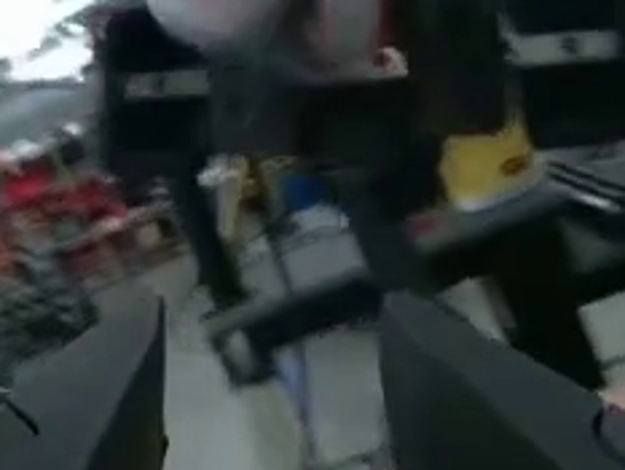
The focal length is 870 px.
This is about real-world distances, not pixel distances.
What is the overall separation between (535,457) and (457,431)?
14 mm

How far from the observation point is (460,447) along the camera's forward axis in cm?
8.6

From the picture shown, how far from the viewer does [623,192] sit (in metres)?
1.07

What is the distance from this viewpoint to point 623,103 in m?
0.29

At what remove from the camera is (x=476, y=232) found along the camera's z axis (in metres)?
0.99

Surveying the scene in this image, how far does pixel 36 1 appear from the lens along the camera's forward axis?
467.4 cm

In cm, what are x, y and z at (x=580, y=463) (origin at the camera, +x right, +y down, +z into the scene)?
(2.0, 1.7, 7.0)

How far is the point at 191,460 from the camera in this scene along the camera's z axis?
335.2cm

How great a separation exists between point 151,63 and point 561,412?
0.27m

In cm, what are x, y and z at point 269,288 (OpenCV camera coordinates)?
(-5.7, 6.5, 108.0)

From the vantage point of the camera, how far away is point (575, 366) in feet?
3.38

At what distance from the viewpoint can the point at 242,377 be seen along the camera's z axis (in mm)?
1105

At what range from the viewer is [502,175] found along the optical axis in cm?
102.5

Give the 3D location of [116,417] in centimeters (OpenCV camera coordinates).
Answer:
(-1.7, 1.5, 7.3)

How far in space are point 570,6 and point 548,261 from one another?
733 millimetres
